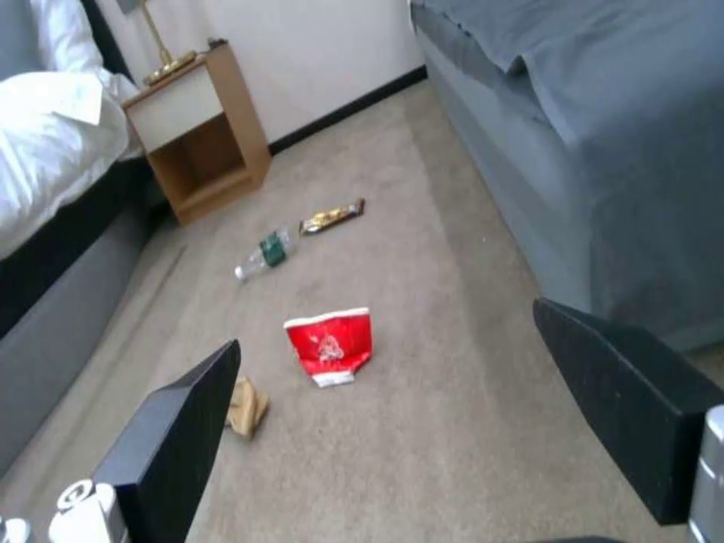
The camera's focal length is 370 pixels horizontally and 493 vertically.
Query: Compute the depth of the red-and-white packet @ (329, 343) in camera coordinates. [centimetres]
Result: 65.9
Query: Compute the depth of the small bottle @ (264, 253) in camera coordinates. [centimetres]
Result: 102.4
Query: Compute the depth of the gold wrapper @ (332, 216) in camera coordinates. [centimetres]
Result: 108.6
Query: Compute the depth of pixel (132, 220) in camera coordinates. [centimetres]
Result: 159.2
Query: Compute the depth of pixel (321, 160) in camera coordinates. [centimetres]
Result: 150.7
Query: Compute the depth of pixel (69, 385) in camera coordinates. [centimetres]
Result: 103.9
